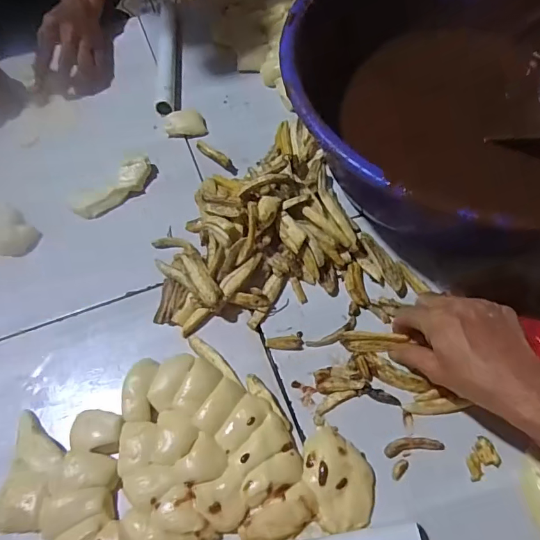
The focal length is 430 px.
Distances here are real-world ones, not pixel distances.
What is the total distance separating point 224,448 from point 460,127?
39.0cm

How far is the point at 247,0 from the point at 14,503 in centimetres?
70.4

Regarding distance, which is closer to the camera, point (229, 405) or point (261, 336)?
point (229, 405)

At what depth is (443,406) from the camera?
15.72 inches

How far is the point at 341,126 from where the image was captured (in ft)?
1.707

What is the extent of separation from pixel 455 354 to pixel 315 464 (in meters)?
0.150

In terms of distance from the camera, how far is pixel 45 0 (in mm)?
738

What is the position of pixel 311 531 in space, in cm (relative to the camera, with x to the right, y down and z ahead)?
(3.5, 21.9, 36.3)

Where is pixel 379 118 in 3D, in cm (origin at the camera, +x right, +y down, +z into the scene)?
(12.5, -17.3, 49.5)

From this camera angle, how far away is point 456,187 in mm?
461

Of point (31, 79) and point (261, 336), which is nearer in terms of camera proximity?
point (261, 336)

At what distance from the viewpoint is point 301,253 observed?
18.08 inches

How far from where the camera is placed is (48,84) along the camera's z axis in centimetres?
62.1

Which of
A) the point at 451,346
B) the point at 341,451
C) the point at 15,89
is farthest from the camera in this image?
the point at 15,89

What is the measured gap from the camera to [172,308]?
1.522ft

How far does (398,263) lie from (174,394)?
27.0 centimetres

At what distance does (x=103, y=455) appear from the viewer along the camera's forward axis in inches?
15.25

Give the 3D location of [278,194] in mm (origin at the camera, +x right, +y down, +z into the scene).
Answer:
(9, -82, 473)

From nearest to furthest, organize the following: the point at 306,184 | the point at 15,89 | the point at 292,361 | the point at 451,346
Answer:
the point at 451,346 < the point at 292,361 < the point at 306,184 < the point at 15,89

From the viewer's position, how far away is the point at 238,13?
0.656 m

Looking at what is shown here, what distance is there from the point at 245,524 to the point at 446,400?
0.681ft

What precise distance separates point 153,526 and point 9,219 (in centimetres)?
38.4

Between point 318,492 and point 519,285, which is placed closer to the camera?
point 318,492
